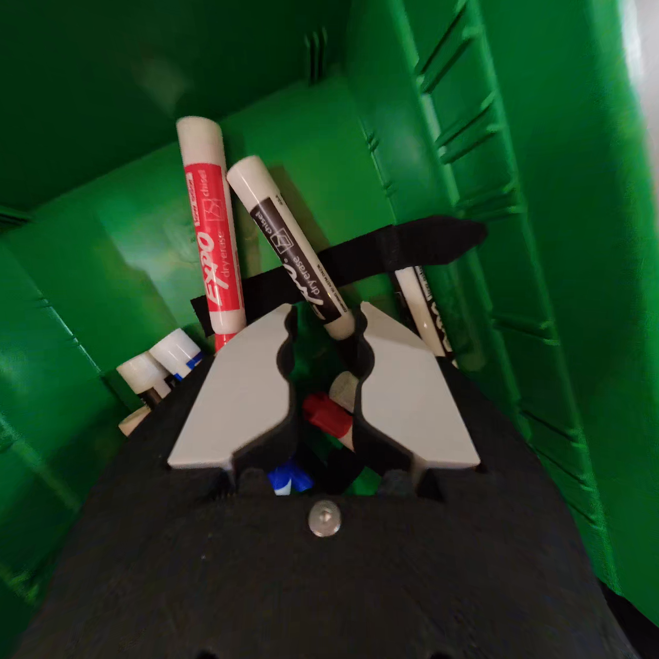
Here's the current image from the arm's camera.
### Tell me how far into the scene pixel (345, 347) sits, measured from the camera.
14.5 cm.

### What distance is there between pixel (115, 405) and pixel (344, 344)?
13.0 cm.

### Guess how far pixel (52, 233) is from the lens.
13.5 cm.

